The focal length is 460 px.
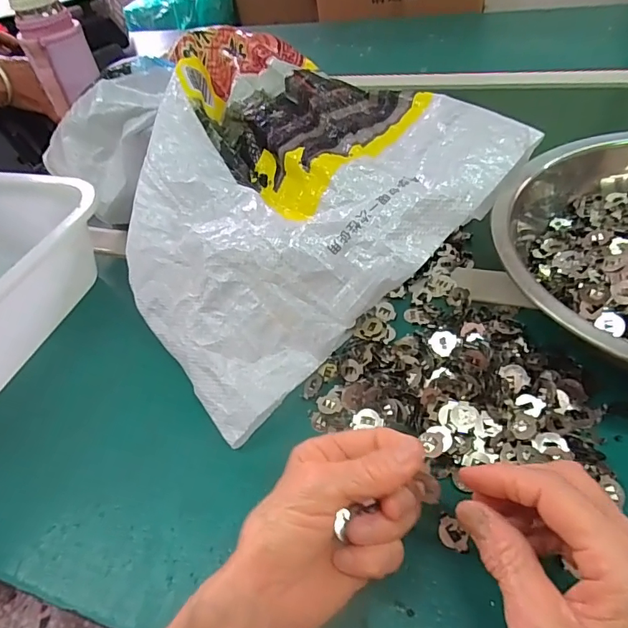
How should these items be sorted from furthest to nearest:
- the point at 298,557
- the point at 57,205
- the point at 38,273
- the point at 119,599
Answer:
the point at 57,205 → the point at 38,273 → the point at 119,599 → the point at 298,557

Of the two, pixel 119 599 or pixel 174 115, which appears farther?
pixel 174 115

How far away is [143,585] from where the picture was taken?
278 mm

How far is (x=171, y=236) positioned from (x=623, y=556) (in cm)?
34.0

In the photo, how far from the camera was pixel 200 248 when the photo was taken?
1.126 ft

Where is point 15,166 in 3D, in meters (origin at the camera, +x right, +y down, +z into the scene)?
(-0.446, -0.222, 0.688)

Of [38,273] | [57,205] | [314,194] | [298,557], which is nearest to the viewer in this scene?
[298,557]

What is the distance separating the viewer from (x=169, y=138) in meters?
0.385

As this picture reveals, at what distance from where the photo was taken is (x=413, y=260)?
0.309 m

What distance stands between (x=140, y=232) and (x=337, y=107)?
0.198 m

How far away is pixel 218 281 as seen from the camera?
1.103 feet

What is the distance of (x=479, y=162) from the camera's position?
328 millimetres

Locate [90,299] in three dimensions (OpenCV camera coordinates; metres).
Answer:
(-0.230, -0.015, 0.471)

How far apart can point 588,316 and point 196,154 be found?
1.067 feet

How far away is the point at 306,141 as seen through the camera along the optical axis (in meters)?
0.370

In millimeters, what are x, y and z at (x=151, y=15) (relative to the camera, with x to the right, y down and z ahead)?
(-745, -1363, 2100)

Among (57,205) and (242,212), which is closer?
(242,212)

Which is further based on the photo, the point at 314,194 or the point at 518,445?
the point at 314,194

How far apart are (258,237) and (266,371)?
0.097m

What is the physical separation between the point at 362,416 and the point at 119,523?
0.589 feet

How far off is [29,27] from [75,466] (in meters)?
0.462

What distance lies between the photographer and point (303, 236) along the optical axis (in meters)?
0.317

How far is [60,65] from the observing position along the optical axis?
19.97 inches
